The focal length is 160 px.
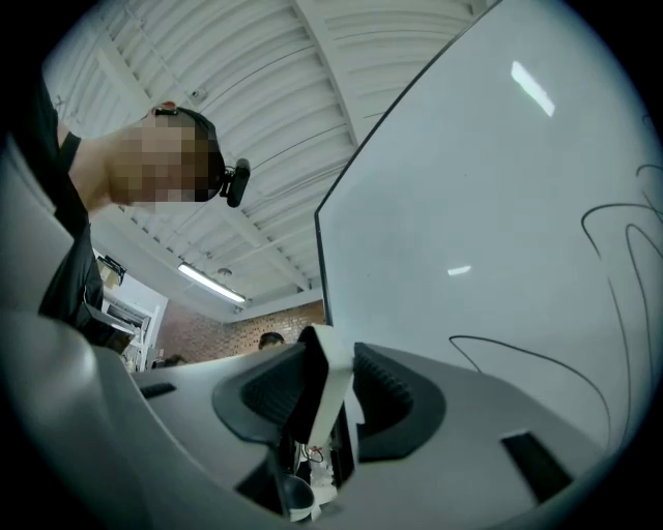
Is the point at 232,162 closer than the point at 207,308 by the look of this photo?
Yes

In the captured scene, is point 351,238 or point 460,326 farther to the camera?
point 351,238

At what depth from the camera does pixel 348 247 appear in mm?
287

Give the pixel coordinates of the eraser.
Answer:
[328,386]

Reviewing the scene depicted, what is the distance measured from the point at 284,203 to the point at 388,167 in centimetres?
168.7

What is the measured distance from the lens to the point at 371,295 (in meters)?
0.211

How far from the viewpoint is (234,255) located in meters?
2.212

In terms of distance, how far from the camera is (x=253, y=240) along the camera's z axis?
184.3cm

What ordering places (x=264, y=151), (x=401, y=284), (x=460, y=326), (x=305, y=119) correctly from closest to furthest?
1. (x=460, y=326)
2. (x=401, y=284)
3. (x=305, y=119)
4. (x=264, y=151)

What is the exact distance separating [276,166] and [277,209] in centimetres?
52.3

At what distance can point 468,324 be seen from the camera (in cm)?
10.3

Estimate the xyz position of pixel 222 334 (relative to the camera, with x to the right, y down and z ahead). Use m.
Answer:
(-2.502, 1.659, 3.018)

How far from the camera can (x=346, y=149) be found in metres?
1.322

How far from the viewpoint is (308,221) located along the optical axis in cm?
194.5

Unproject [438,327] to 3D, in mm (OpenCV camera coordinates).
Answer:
(104, 61, 125)

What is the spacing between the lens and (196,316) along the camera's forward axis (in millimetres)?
3301

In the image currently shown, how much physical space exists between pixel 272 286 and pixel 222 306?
4.575 feet

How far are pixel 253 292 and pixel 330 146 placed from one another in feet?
9.907
